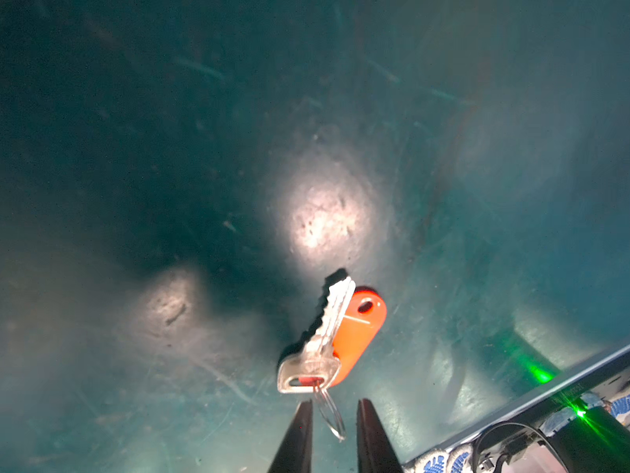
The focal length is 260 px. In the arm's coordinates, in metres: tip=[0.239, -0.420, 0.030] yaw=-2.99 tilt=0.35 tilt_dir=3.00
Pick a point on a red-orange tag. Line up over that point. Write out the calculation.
Red-orange tag: at (361, 324)
Where the gripper would land: (317, 376)
Error right in the picture ≈ 0.018 m
Error up in the picture ≈ 0.020 m
Picture right, in the arm's axes = (cos(yaw), sin(yaw)) = (cos(-2.99), sin(-2.99)) = (-0.989, -0.151)
Picture up, in the arm's axes = (-sin(yaw), cos(yaw)) = (0.151, -0.989)
Move = error right × picture right + error up × picture up = 0.018 × (-0.989, -0.151) + 0.020 × (0.151, -0.989) = (-0.015, -0.022) m
New position = tip + move = (0.239, -0.420) + (-0.015, -0.022) = (0.224, -0.442) m
Distance to move = √((-0.015)² + (-0.022)²) = 0.027 m
Lined up before moving (within 0.02 m)? 0.027 ≥ 0.02, so no
